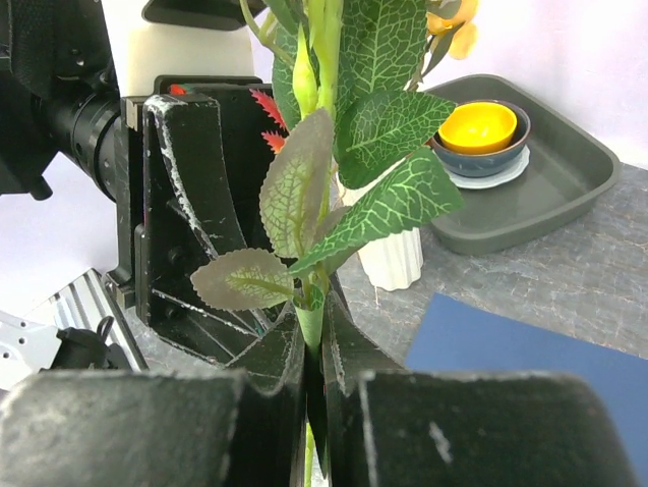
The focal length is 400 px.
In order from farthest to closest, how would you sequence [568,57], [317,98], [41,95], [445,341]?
[568,57]
[445,341]
[41,95]
[317,98]

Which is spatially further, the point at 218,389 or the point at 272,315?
the point at 272,315

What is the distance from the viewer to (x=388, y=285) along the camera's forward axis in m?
0.534

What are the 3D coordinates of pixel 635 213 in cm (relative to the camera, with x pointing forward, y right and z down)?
(52.0, 41.0, -3.9)

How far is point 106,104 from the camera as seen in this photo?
0.598ft

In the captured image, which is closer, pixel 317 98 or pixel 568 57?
pixel 317 98

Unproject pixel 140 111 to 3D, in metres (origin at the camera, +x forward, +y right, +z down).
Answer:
(0.130, -0.060, -0.043)

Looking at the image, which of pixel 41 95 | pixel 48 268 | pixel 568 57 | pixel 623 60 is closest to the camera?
pixel 41 95

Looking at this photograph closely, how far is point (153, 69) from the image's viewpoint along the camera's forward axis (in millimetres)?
139

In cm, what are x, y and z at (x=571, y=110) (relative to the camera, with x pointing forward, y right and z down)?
(62.3, 39.0, -20.9)

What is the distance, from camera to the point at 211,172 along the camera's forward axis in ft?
0.441

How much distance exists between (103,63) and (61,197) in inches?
22.99

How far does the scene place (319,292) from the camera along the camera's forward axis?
0.111 meters

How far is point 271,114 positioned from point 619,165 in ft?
1.715

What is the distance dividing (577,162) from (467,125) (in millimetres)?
164

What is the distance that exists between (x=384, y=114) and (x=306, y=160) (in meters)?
0.031

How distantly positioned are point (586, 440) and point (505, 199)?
0.613m

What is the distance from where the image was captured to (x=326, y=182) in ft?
0.345

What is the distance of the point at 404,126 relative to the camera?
0.113 m

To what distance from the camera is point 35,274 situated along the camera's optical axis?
2.268 ft

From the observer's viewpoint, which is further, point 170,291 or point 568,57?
point 568,57

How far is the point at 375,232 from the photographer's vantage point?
0.095 m

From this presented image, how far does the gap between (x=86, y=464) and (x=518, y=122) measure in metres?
0.662
